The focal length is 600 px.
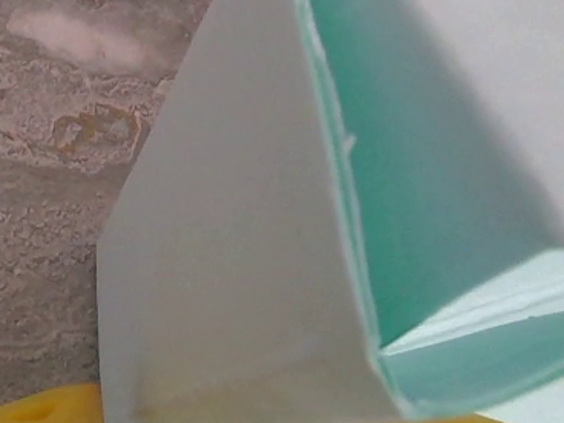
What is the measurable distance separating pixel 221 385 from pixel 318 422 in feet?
0.054

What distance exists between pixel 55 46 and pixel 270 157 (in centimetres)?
10.3

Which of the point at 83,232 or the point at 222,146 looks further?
the point at 83,232

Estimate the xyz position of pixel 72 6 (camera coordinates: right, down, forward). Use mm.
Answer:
(-53, -52, 146)

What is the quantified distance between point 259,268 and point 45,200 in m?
0.086

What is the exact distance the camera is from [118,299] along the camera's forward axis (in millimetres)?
113

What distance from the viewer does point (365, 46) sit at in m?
0.053

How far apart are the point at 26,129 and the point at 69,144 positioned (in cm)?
1.0

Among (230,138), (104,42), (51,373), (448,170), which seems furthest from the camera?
(104,42)

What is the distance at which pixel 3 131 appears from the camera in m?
0.131

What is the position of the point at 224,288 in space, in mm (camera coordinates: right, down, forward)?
(-7, 9, 71)

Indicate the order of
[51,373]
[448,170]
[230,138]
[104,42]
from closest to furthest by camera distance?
[448,170]
[230,138]
[51,373]
[104,42]

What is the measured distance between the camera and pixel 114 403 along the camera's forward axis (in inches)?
4.62

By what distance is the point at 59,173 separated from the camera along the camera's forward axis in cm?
13.5

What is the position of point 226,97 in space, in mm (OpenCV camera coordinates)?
(-7, -13, 70)

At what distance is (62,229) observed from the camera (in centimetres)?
13.3

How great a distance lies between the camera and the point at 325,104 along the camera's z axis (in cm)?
5.5

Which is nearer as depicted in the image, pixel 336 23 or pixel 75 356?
pixel 336 23

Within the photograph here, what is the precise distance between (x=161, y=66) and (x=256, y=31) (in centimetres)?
9.8

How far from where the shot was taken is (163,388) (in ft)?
0.297

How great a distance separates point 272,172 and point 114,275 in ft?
0.215

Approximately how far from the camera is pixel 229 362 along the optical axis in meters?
0.071

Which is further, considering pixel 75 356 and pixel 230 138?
pixel 75 356
